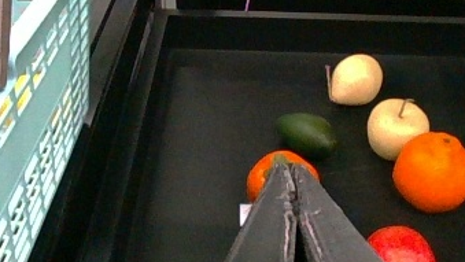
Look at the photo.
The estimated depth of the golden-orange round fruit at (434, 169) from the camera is 25.6 inches.
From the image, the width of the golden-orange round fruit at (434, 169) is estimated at 3.7 inches.
